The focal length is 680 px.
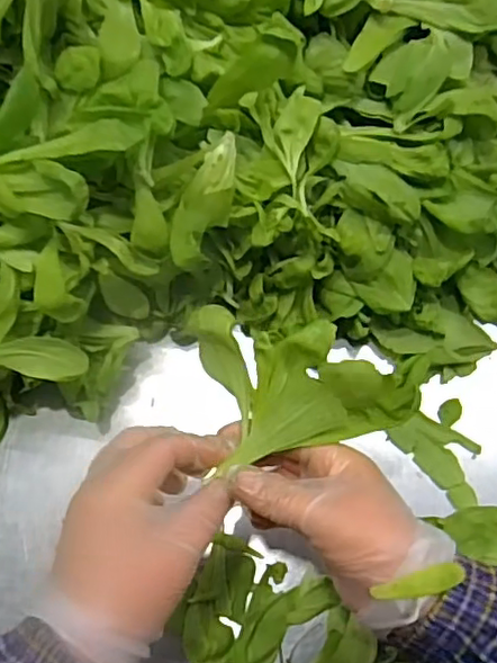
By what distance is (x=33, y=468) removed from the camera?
50.8 cm

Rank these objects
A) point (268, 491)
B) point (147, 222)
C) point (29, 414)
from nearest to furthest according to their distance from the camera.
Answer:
point (268, 491)
point (147, 222)
point (29, 414)

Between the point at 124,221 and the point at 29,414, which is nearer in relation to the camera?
the point at 124,221

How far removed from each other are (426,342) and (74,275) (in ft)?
0.840

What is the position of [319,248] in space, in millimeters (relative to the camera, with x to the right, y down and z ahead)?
(51, -58, 484)

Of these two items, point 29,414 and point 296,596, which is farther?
point 29,414

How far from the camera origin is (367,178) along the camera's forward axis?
462 millimetres

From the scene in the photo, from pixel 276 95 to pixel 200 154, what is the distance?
0.066 metres

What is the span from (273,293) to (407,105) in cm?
15.8

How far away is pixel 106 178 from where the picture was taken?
1.493ft

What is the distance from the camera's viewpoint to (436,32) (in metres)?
0.463

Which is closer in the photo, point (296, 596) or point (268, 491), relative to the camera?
point (268, 491)

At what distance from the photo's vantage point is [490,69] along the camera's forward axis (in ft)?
1.652

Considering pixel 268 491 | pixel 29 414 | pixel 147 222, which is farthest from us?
pixel 29 414

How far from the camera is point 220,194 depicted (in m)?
0.428

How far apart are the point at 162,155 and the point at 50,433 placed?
0.221m

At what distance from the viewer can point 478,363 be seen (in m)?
0.523

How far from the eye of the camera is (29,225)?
17.27 inches

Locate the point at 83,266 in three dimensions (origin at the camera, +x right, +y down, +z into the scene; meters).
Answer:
(-0.107, -0.042, 0.456)

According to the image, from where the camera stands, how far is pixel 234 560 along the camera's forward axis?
478mm

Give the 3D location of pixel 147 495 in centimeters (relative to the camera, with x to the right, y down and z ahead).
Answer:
(-5.1, 8.4, 34.5)

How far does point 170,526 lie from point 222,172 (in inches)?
8.58

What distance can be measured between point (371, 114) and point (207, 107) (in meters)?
0.118
